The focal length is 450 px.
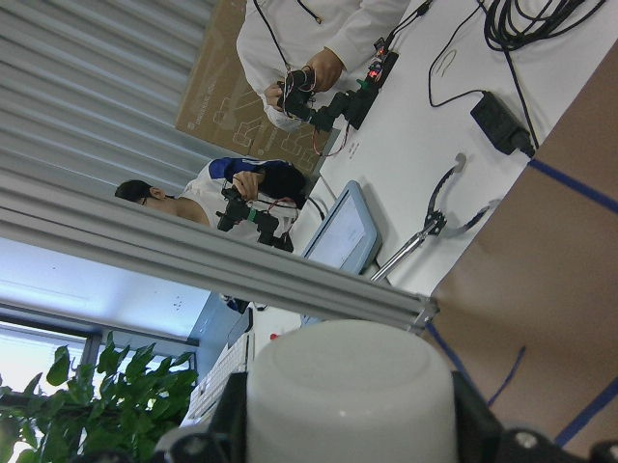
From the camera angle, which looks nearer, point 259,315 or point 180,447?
point 180,447

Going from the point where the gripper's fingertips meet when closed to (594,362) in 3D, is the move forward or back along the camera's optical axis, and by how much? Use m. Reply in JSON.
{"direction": "forward", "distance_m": 0.253}

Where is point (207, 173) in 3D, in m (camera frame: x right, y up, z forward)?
(-0.365, 0.206, 1.579)

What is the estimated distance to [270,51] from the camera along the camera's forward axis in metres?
1.371

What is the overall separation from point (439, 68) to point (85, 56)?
2746mm

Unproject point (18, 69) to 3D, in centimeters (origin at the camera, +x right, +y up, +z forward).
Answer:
(-188.2, 104.3, 287.3)

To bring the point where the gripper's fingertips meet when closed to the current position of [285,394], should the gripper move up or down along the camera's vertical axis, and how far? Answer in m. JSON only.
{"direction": "up", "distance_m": 0.018}

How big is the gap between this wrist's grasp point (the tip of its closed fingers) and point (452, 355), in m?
0.438

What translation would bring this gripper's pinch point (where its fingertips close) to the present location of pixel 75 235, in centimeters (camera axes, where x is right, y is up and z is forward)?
(-23.2, 5.4, 25.9)

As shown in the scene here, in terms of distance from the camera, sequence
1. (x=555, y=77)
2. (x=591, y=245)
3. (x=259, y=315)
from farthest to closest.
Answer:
(x=259, y=315), (x=555, y=77), (x=591, y=245)

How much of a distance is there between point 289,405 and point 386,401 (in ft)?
0.076

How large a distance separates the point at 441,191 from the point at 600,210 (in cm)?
34.0

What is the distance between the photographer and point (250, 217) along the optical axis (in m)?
1.223

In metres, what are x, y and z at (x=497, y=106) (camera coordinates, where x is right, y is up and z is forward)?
(0.285, 0.191, 0.685)

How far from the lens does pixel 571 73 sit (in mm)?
620

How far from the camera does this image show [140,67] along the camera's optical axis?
298.9 cm

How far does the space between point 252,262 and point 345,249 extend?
47.1cm

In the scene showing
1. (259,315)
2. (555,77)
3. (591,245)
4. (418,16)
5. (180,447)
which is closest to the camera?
(180,447)

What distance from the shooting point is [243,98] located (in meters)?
2.771

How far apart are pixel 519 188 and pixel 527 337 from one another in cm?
17.8

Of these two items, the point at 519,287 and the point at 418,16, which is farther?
the point at 418,16

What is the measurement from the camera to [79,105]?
301.4 cm

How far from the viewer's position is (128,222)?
0.431 metres

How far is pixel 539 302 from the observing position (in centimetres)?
47.8

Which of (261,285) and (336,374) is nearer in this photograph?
(336,374)

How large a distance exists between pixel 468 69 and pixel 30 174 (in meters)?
0.723

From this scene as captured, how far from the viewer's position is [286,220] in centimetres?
134.3
